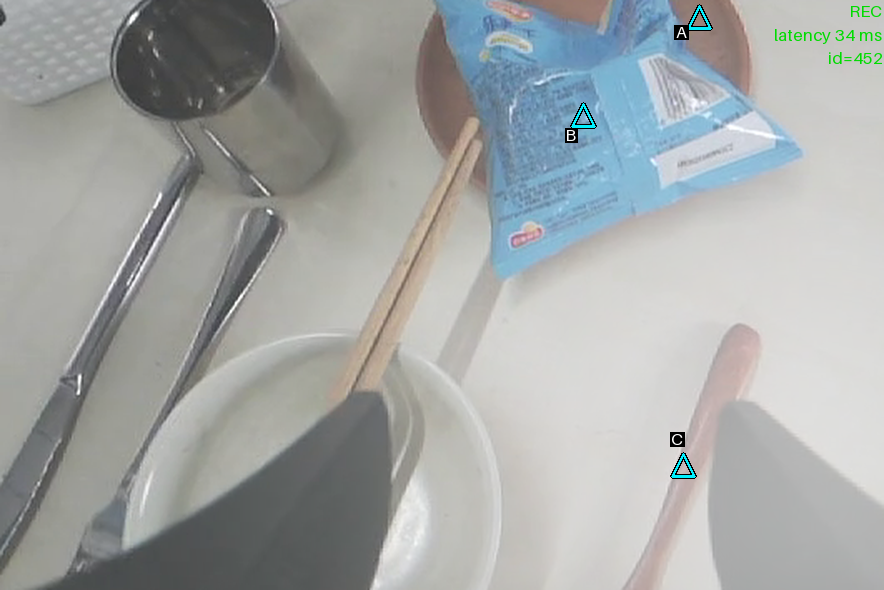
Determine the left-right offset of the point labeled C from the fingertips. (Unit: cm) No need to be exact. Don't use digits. right six centimetres
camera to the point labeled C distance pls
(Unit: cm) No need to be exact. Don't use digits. thirty-two centimetres
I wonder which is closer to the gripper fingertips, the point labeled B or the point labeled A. the point labeled B
